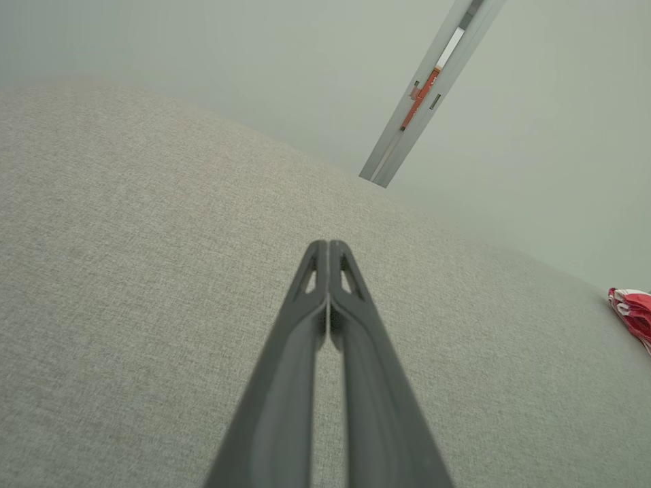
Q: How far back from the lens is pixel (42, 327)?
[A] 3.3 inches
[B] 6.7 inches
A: B
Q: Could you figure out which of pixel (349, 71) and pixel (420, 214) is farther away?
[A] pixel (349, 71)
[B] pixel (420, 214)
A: A
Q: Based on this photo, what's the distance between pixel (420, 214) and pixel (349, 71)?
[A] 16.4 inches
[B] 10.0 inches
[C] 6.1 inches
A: A
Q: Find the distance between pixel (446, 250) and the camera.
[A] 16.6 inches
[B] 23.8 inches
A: A
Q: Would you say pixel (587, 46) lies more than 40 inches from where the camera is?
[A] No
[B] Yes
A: A
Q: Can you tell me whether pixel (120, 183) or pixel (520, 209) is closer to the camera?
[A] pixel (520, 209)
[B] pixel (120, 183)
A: B
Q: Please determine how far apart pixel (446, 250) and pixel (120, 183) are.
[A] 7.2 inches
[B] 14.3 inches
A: B
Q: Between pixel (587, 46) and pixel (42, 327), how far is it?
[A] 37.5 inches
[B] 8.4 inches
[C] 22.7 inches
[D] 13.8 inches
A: A
